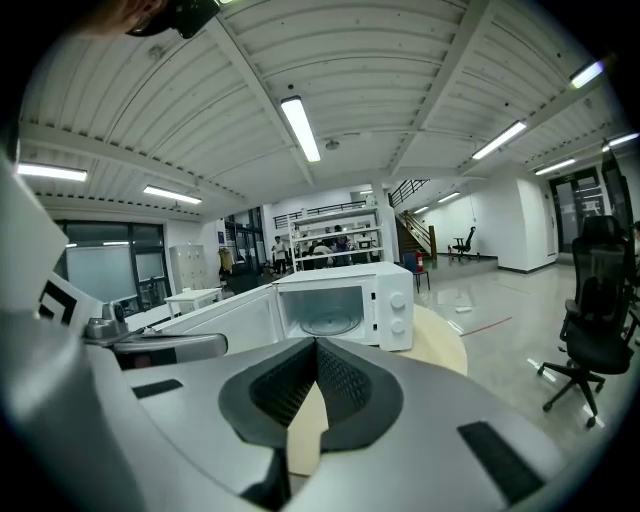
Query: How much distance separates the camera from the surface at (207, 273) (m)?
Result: 4.00
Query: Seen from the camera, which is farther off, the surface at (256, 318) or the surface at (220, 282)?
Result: surface at (220, 282)
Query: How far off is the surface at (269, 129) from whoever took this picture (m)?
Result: 1.63
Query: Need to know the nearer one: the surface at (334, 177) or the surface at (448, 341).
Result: surface at (448, 341)
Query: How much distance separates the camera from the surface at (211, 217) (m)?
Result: 4.00
